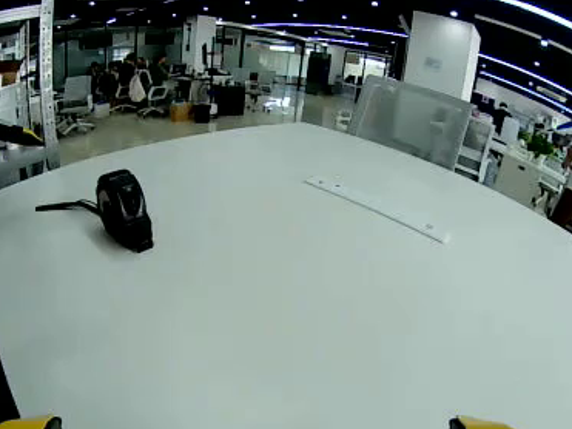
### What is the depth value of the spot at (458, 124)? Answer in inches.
41.3

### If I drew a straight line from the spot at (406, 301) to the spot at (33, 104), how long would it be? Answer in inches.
68.2

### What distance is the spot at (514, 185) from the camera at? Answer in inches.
99.9

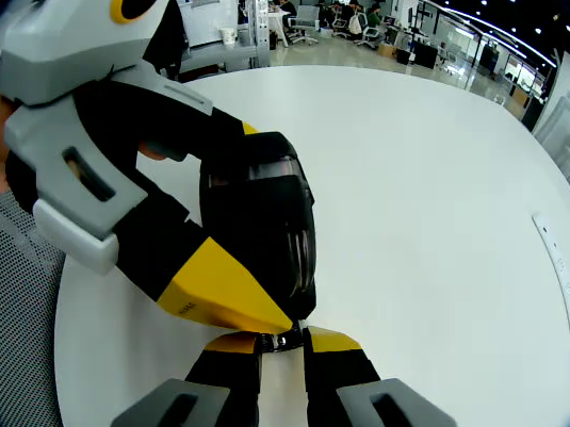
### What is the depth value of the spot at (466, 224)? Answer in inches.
6.6

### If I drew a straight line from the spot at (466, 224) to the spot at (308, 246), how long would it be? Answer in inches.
7.3

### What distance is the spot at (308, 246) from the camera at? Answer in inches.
3.4

